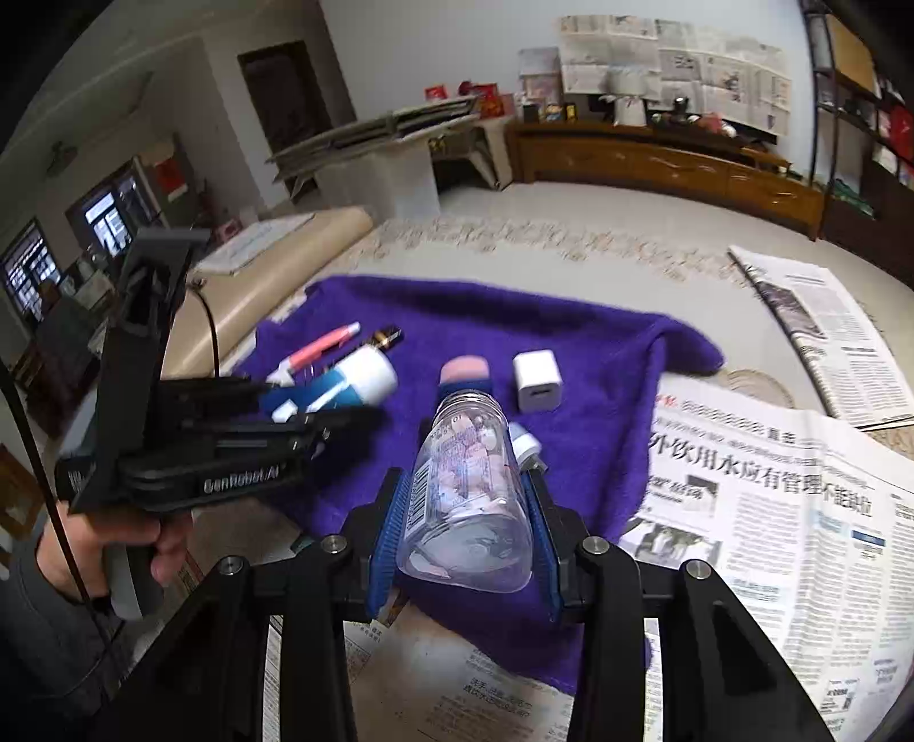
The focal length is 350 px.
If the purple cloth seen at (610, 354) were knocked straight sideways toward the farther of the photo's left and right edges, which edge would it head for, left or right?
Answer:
left
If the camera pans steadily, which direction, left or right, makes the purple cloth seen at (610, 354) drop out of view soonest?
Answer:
left
